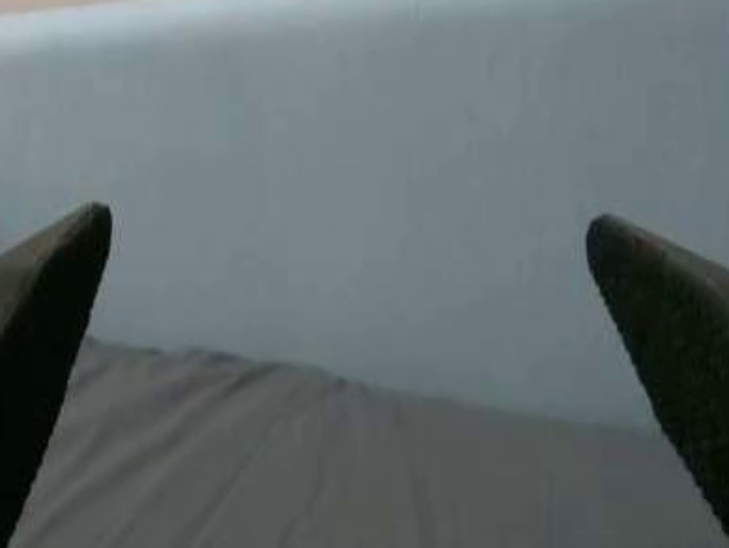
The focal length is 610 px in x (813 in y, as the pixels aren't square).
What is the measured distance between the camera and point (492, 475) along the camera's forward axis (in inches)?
21.53

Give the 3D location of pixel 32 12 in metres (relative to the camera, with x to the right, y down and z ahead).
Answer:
(-0.525, -0.310, 0.888)

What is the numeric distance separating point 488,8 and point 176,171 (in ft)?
1.309

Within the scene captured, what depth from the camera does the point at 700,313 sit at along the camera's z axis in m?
0.101

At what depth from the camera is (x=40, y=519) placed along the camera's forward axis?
489mm

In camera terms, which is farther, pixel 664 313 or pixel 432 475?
pixel 432 475

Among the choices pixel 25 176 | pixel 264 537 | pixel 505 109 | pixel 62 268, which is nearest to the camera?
pixel 62 268

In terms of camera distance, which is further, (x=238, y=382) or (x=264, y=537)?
(x=238, y=382)

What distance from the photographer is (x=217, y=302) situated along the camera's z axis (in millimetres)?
761

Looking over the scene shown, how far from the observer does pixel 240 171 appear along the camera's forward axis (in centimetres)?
71.9

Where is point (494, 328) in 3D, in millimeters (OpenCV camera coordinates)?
(135, 43, 669)

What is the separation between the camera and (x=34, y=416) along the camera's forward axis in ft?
0.303

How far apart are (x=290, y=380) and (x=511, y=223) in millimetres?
266

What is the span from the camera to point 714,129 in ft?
1.899

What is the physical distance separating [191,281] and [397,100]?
320 millimetres

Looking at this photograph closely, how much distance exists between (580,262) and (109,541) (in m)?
0.478

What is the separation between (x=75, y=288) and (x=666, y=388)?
0.345 feet

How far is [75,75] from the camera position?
0.763 m

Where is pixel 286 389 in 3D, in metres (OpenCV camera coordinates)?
(-0.086, 0.093, 0.652)

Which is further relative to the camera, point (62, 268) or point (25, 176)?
point (25, 176)

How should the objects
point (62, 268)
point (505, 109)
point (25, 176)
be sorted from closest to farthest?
point (62, 268)
point (505, 109)
point (25, 176)

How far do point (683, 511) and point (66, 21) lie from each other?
2.675ft

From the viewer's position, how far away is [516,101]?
2.031 ft
